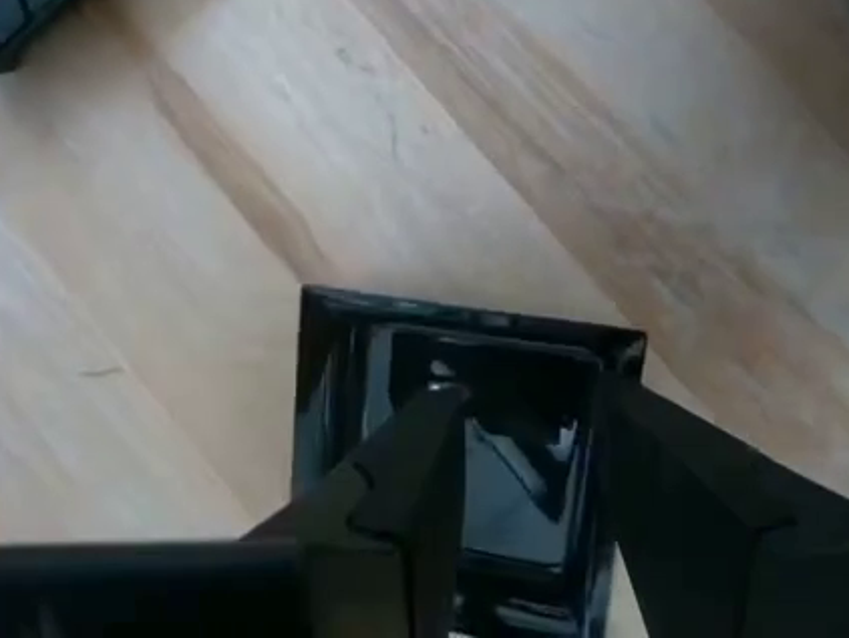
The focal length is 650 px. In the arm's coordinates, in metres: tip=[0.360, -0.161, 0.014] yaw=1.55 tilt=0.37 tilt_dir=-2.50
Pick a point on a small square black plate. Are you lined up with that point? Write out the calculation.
Small square black plate: pixel (387, 347)
Spot straight below the gripper: (532, 380)
Offset right in the image ≈ -0.028 m
Offset up in the image ≈ 0.005 m
Image right, in the arm's axes = (cos(yaw), sin(yaw)) = (cos(1.55), sin(1.55)) = (0.021, 1.000)
Image up, in the arm's axes = (-sin(yaw), cos(yaw)) = (-1.000, 0.021)
Move = offset right · image right + offset up · image up = -0.028 · (0.021, 1.000) + 0.005 · (-1.000, 0.021) = (-0.006, -0.028) m
New position = tip + move = (0.360, -0.161) + (-0.006, -0.028) = (0.354, -0.189) m
Distance to move = √((-0.006)² + (-0.028)²) = 0.029 m
Lined up (within 0.02 m)? 0.029 ≥ 0.02, so no
